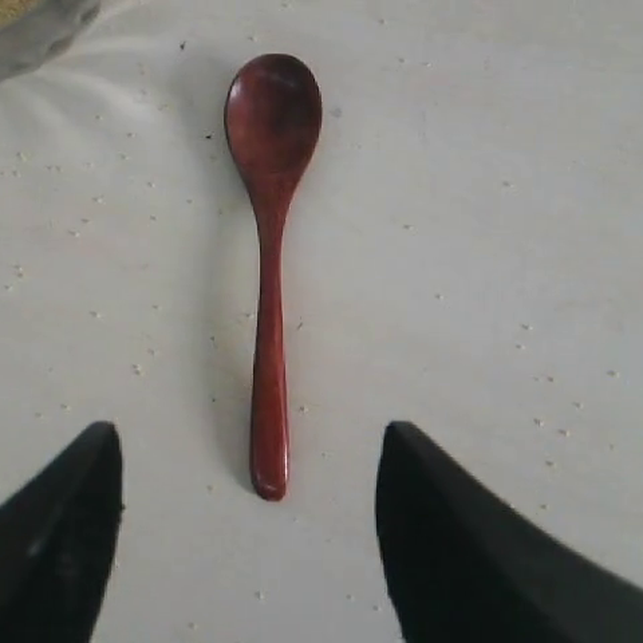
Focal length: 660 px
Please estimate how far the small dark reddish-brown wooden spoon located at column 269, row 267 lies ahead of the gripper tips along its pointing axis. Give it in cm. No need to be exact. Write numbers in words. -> sixteen centimetres
